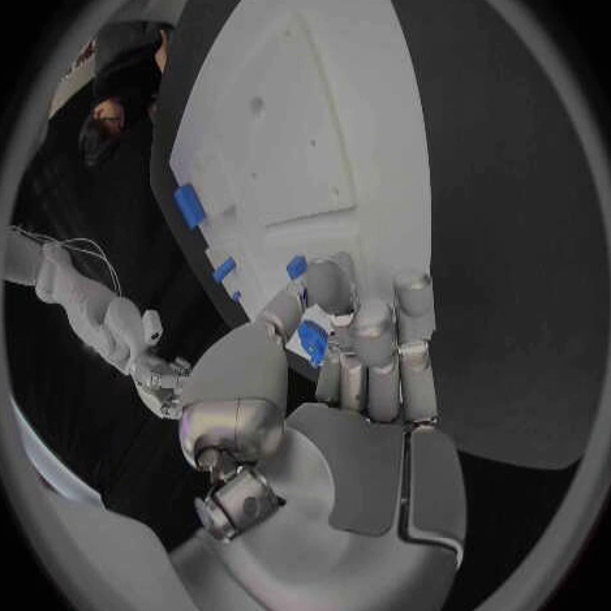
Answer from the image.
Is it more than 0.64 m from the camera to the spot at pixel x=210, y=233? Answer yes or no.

no

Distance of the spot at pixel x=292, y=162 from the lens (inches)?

4.6 in

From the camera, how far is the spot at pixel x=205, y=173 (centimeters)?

18.2 cm

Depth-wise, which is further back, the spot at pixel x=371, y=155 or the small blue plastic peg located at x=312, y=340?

the small blue plastic peg located at x=312, y=340

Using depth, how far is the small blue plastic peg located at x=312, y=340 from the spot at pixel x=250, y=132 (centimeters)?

20.2 cm

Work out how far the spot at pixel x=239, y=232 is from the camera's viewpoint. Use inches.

8.9 in

